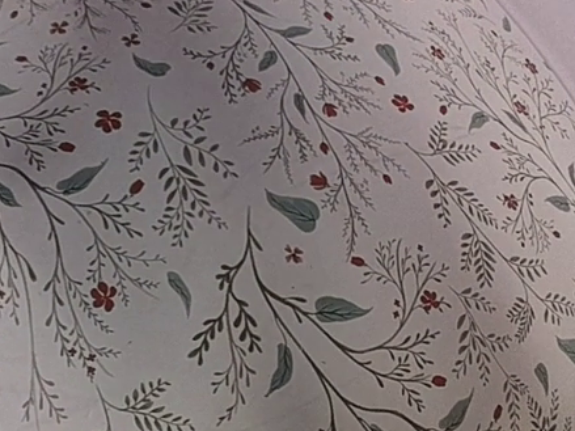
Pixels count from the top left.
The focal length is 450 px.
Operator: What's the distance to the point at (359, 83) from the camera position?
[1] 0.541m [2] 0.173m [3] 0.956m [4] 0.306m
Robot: 4
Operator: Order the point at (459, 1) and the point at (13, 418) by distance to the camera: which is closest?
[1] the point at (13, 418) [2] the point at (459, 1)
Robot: 1
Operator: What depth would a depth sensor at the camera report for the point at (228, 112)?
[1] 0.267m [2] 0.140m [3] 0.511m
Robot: 1
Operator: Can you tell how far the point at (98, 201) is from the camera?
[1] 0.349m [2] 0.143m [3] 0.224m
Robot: 3
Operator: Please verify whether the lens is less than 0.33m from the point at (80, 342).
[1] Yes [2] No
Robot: 1
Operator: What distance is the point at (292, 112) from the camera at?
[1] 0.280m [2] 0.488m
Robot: 1
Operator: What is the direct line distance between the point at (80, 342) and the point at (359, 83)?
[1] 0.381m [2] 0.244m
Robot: 2
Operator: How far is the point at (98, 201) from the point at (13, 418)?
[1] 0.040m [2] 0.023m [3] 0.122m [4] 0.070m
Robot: 3
